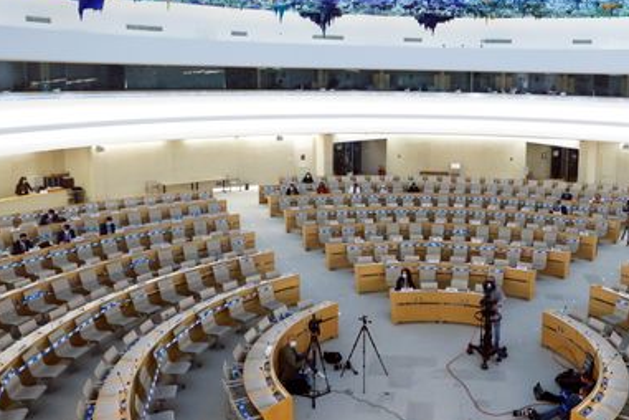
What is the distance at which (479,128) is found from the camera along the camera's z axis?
24.7 metres

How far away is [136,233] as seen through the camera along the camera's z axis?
1780 cm

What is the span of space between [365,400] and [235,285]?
4631mm

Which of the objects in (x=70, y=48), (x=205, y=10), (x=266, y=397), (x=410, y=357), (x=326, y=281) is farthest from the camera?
(x=205, y=10)

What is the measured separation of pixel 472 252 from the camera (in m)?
15.8

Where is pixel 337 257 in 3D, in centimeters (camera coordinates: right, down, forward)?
(71, 122, 1654)

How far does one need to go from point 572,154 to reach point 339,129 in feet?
34.2

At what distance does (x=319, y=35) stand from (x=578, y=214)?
12.2m

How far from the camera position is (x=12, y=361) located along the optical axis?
10000 mm

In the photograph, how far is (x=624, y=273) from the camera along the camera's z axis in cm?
1340

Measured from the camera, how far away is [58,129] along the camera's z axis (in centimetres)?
2018

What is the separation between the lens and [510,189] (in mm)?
21705

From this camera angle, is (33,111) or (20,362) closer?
(20,362)

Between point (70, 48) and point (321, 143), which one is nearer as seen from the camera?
point (70, 48)

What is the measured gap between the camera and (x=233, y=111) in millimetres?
23922

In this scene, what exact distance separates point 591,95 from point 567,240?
28.7ft

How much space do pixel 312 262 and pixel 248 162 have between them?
10779mm

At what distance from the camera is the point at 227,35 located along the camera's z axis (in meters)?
23.0

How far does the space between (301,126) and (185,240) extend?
904 centimetres

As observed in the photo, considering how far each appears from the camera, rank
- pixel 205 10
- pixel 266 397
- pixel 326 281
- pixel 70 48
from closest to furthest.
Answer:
pixel 266 397 → pixel 326 281 → pixel 70 48 → pixel 205 10

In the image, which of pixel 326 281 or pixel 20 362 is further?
pixel 326 281

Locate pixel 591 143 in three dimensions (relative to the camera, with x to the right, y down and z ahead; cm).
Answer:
(1158, -276, 2371)

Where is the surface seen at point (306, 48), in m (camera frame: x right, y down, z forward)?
(-0.22, -6.11, 22.91)
